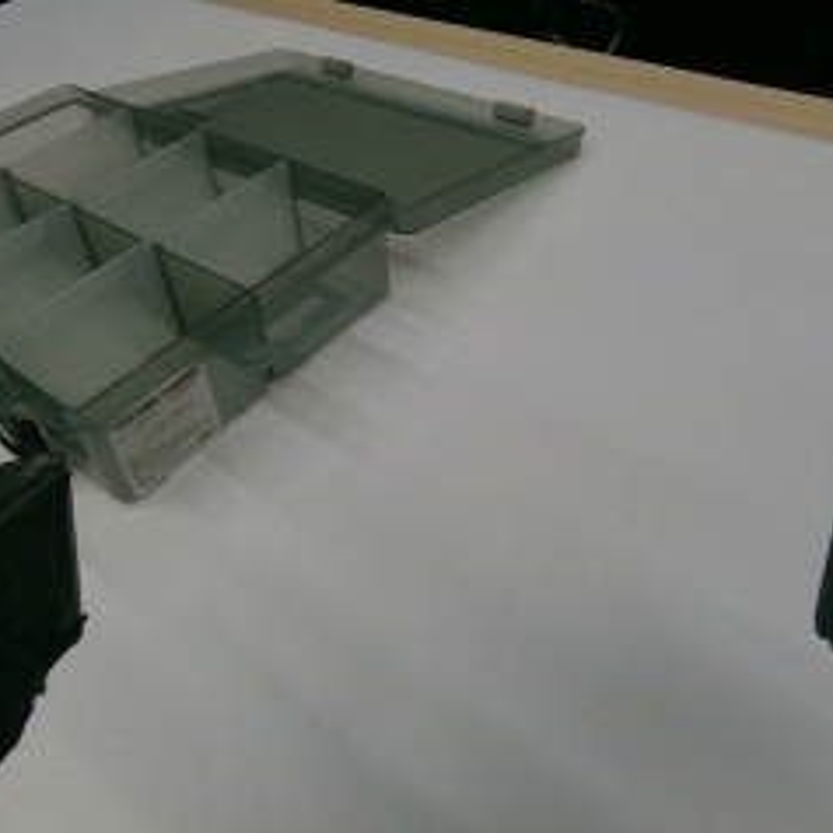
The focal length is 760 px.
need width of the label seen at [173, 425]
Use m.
Approximately 0.032 m
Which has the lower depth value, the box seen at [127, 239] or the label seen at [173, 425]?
The label
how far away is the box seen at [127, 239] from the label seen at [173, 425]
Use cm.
Approximately 7.8 cm
